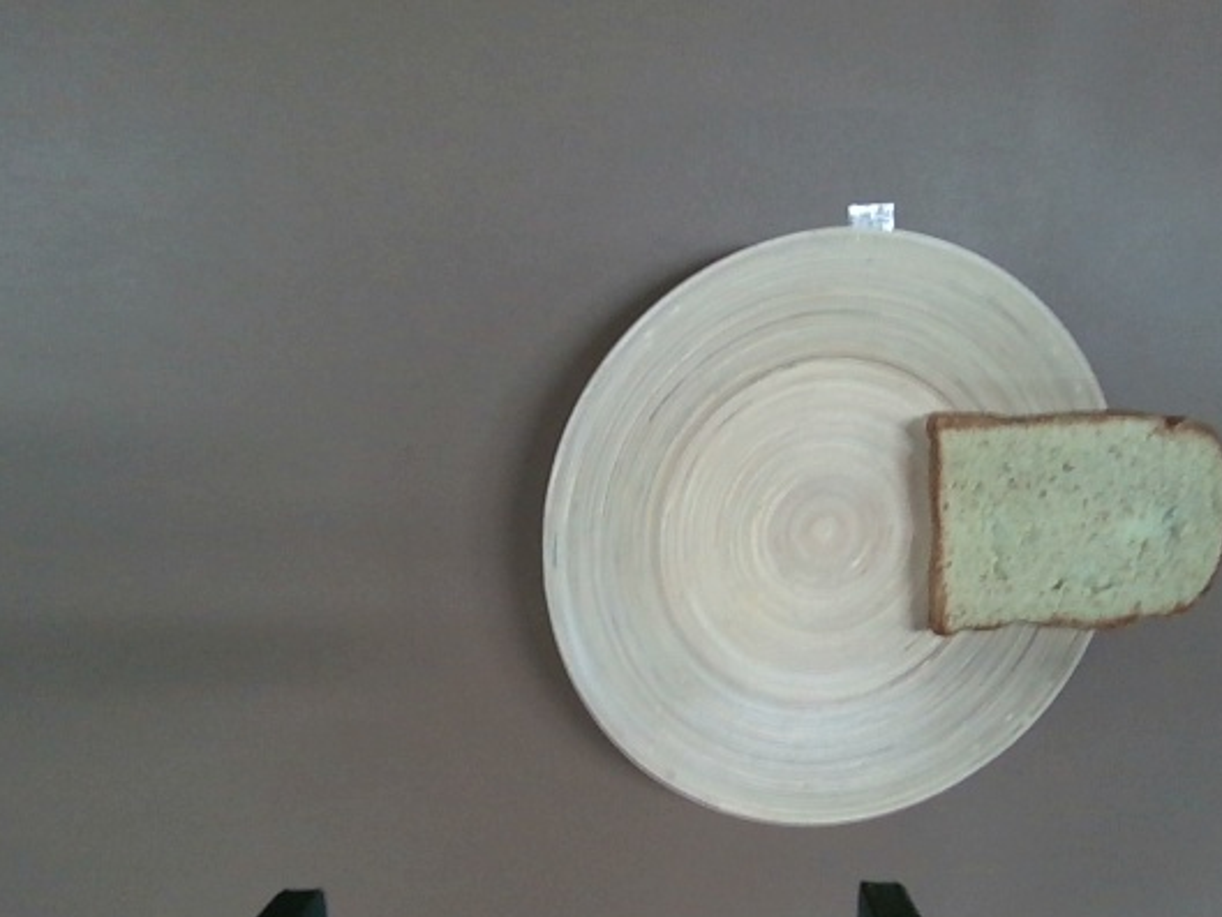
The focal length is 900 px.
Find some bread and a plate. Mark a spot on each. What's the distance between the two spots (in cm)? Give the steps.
Bread: at (1075, 518), depth: about 45.0 cm
Plate: at (735, 507), depth: about 46.2 cm
Gap in the image plane: about 17.0 cm
Depth gap = 46.2 - 45.0 = 1.2 cm
Total distance = sqrt(gap in the image plane^2 + depth gap^2) = sqrt(17.0^2 + 1.2^2) = 17.0 cm
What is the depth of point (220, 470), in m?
0.423
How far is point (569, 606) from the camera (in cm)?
43.2
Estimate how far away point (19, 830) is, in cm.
44.9
